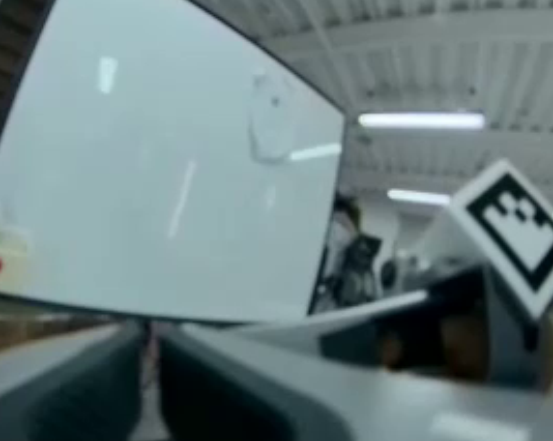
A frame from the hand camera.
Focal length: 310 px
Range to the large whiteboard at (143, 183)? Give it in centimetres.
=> About 71.2 cm.
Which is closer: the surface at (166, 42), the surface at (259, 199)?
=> The surface at (166, 42).
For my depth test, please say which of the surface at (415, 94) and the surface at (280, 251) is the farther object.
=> The surface at (415, 94).
